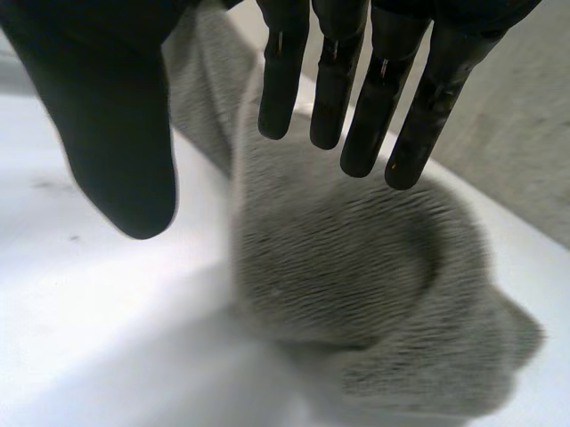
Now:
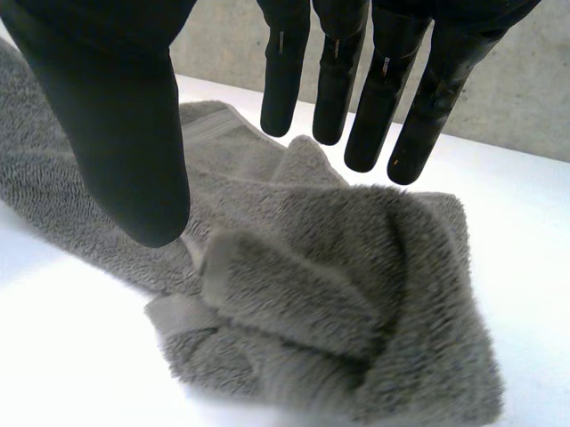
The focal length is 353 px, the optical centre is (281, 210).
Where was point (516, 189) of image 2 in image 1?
out of view
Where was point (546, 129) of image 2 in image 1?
out of view
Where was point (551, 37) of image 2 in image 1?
out of view
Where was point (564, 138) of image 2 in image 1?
out of view
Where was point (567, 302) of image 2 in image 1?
out of view
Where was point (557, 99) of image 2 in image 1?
out of view
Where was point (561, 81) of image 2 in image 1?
out of view
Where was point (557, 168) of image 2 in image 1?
out of view
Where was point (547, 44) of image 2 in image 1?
out of view
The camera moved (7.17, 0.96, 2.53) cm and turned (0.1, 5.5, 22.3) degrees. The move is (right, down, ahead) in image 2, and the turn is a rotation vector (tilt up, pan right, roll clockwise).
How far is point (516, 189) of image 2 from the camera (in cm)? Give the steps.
Same point in image 1: out of view, so can't triangulate
Estimated depth ≈ 43.2 cm
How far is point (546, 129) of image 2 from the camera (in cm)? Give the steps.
Same point in image 1: out of view, so can't triangulate
Estimated depth ≈ 56.0 cm
